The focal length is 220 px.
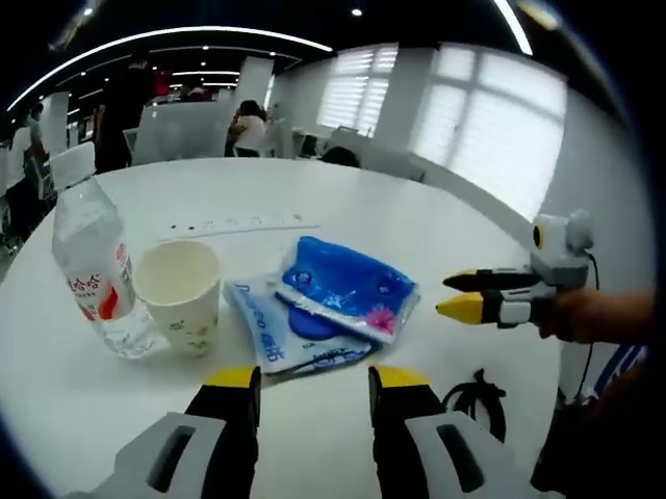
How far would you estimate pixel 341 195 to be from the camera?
502 mm

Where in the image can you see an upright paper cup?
[182, 291]

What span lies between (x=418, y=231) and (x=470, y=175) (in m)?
1.81

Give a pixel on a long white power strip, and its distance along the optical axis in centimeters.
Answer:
(234, 224), 33.3 centimeters

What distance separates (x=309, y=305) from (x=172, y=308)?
13.5 cm

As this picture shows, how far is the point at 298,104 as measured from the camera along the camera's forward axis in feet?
12.77

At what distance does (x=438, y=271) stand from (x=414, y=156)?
225.1cm

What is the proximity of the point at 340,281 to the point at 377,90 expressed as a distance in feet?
10.49

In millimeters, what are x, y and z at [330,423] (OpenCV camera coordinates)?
(1, 135, 144)

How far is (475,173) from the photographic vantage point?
5.269 feet

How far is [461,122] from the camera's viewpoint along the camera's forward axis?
1566mm

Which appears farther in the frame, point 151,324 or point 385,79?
point 385,79

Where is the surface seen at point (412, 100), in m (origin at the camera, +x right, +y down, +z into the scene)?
(0.972, -1.856, 1.948)

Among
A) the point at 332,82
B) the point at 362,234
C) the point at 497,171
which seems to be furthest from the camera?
the point at 332,82

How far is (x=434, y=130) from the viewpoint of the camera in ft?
6.07

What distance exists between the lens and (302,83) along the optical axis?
3.67m

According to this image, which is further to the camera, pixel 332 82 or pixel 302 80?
pixel 302 80

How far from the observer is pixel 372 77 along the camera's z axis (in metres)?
2.33

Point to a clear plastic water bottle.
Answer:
(96,272)

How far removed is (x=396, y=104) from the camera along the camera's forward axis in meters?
2.15

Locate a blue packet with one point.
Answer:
(349,286)
